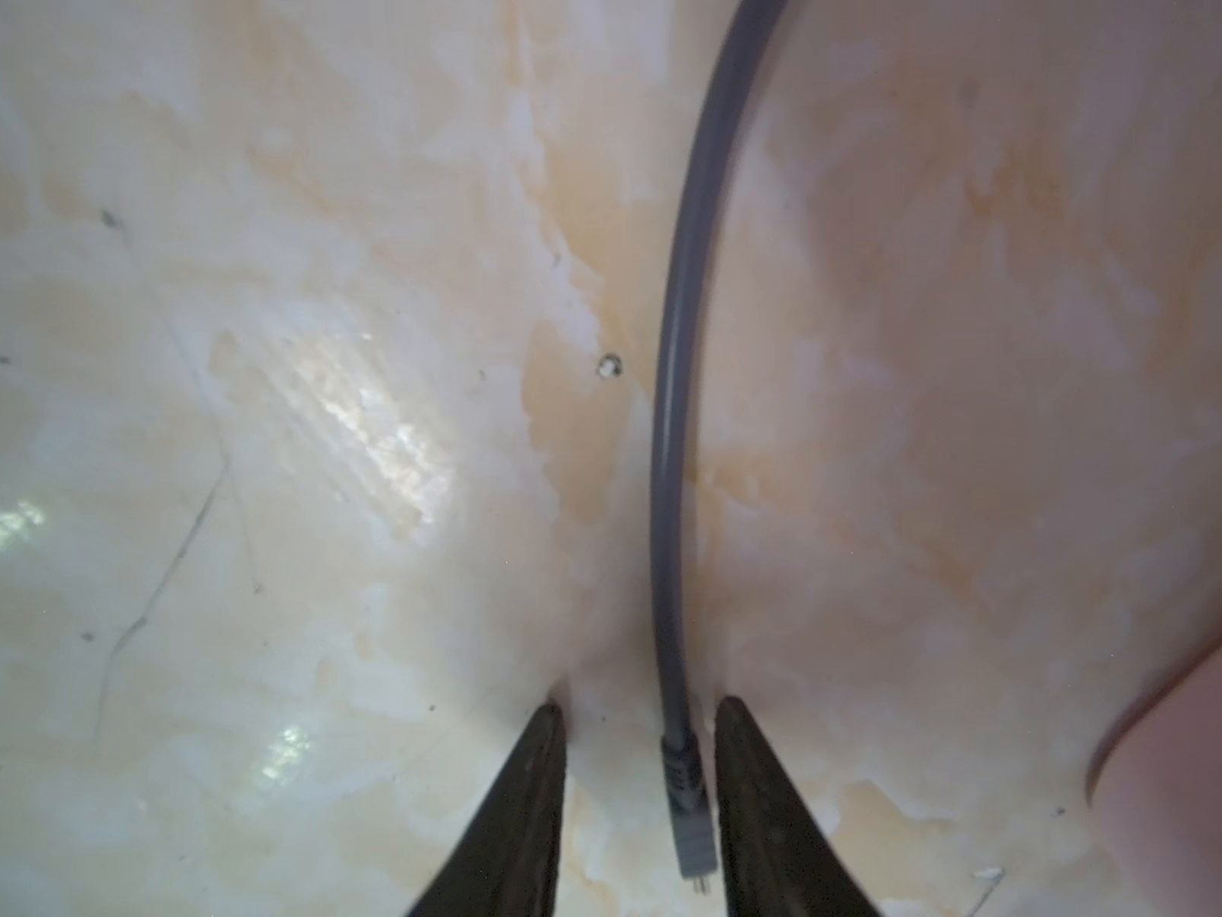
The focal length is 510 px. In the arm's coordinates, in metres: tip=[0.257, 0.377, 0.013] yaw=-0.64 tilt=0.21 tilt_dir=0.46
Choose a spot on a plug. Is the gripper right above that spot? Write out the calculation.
Plug: pixel (691, 834)
Spot straight below the gripper: (642, 727)
Error right in the image ≈ 0.010 m
Error up in the image ≈ -0.022 m
Image right, in the arm's axes = (cos(yaw), sin(yaw)) = (cos(-0.64), sin(-0.64)) = (0.802, -0.597)
Image up, in the arm's axes = (-sin(yaw), cos(yaw)) = (0.597, 0.802)
Move = error right × image right + error up × image up = 0.010 × (0.802, -0.597) + (-0.022) × (0.597, 0.802) = (-0.005, -0.024) m
New position = tip + move = (0.257, 0.377) + (-0.005, -0.024) = (0.252, 0.353) m
Length of the move = √((-0.005)² + (-0.024)²) = 0.025 m
Lined up (within 0.02 m)? 0.025 ≥ 0.02, so no
